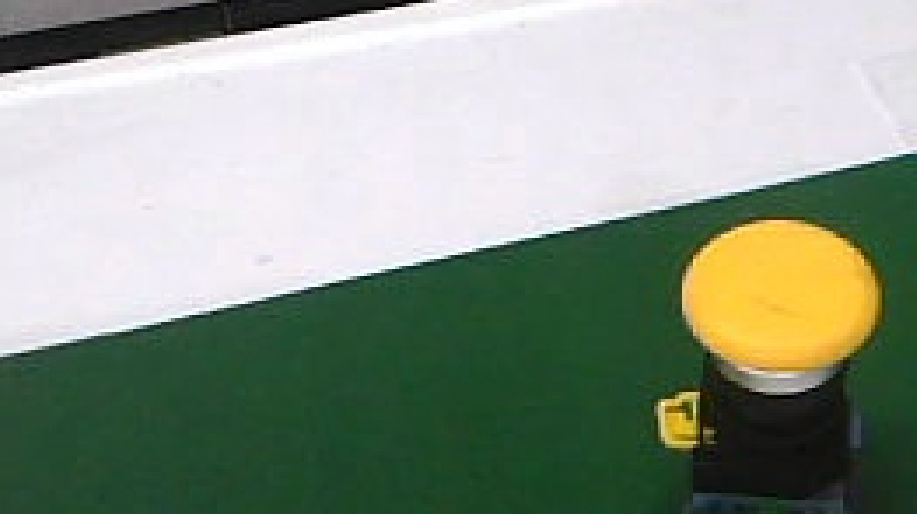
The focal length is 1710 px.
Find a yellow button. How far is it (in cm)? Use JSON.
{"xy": [782, 298], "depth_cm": 32.9}
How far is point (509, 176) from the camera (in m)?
0.558
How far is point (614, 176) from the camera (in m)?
0.558
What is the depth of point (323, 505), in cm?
38.6
